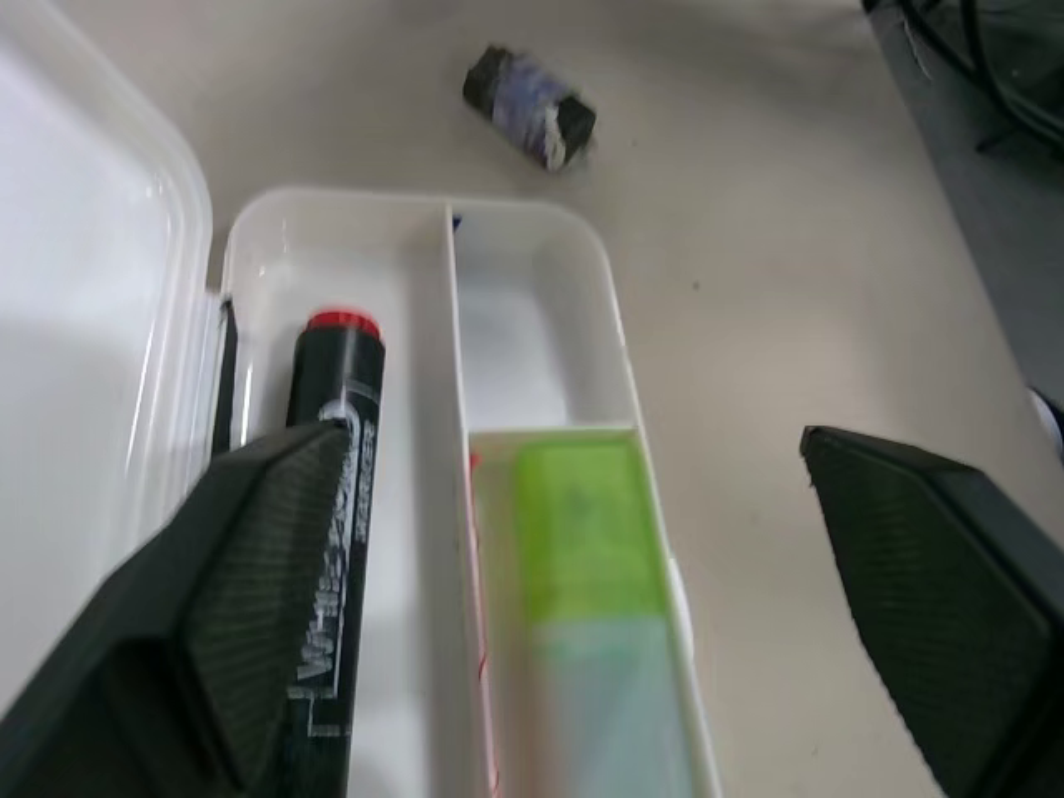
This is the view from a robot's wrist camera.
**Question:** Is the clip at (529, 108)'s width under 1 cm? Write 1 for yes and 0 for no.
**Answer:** 0

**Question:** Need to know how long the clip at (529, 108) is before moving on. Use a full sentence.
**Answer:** The maximum extent of the clip at (529, 108) is roughly 4.2 cm.

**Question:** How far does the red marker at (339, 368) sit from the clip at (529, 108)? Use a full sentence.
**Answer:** A straight line from the clip at (529, 108) to the red marker at (339, 368) would be 10.0 cm long.

